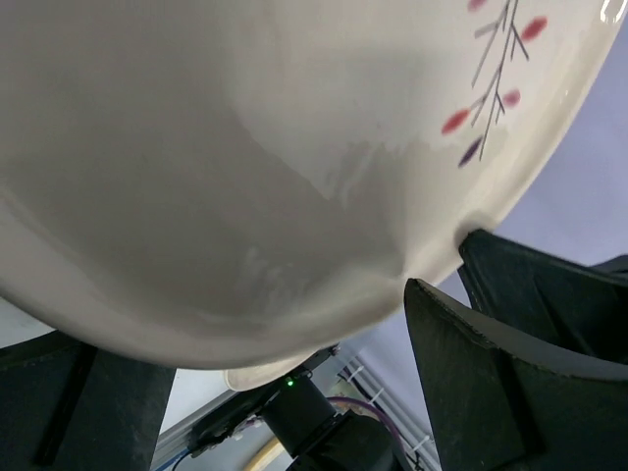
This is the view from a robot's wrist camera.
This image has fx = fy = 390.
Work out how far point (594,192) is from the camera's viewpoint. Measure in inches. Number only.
16

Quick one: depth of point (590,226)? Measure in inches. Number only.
16

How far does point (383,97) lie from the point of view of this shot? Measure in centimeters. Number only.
12

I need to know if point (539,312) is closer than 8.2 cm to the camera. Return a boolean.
False

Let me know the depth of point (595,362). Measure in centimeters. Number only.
7

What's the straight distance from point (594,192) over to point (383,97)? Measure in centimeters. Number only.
40

